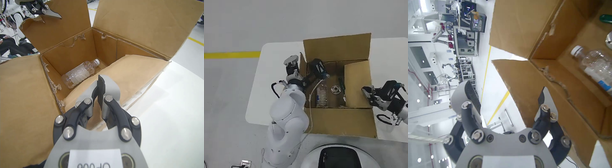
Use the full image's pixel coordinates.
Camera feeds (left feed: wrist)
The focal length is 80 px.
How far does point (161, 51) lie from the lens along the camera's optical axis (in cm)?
15.0

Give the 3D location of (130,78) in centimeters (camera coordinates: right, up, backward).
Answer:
(6.6, 0.8, -15.5)

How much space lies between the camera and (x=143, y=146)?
0.669ft

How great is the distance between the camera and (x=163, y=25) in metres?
0.138

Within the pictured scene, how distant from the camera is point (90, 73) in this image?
359mm

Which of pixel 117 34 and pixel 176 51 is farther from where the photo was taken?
pixel 117 34

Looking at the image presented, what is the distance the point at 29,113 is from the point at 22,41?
7.169 ft

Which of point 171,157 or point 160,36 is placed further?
point 171,157

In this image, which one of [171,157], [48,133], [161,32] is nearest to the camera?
[48,133]

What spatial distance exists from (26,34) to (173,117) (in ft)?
1.757

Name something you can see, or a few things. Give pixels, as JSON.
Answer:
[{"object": "clear plastic bottle", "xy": [79, 73]}]

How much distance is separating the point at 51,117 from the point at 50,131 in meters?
0.023

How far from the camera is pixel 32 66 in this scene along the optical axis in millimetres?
223

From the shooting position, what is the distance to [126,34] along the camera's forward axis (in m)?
0.204

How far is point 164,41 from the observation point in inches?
5.62

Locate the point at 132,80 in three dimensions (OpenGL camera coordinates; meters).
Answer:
(0.068, 0.003, -0.149)

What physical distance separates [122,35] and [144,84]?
161mm

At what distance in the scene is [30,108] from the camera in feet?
0.455
